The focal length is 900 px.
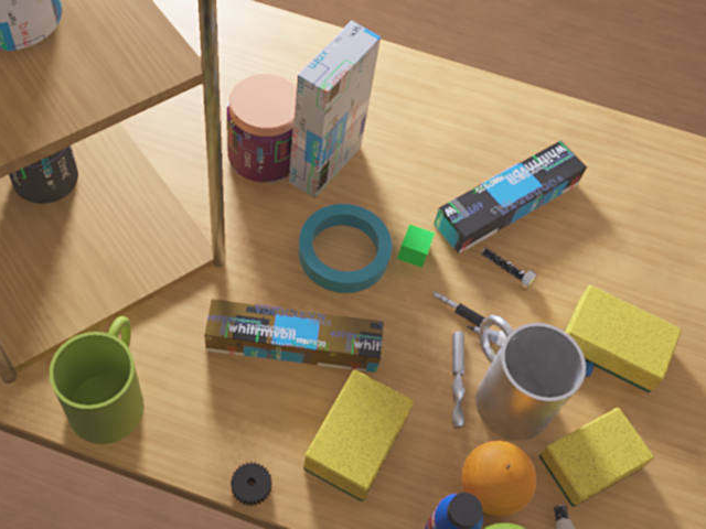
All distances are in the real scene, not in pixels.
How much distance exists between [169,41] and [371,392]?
0.393 meters

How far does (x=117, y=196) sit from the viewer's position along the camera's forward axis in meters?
1.023

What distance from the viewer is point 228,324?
0.927m

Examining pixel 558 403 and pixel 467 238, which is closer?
pixel 558 403

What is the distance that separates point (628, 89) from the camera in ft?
8.018

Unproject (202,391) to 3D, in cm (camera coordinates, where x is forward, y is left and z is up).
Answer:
(92.8, 15.7, -13.3)

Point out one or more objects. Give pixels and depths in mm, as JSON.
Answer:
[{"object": "mug", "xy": [96, 381], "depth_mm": 916}, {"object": "box", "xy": [293, 335], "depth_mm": 929}, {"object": "sponge", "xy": [596, 456], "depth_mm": 905}]

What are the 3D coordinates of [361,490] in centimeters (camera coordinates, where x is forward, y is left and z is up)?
(86.1, -0.8, -21.7)

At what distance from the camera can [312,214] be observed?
1.025 m

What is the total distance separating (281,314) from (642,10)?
2.052 m

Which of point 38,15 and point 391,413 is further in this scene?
point 391,413

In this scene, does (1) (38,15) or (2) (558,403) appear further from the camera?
(2) (558,403)

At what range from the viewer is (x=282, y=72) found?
1.162m

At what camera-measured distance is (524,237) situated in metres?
1.069

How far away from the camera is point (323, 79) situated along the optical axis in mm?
912

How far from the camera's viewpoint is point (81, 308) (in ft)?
3.106

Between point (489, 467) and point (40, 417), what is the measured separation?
449 mm

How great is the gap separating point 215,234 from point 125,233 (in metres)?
0.123
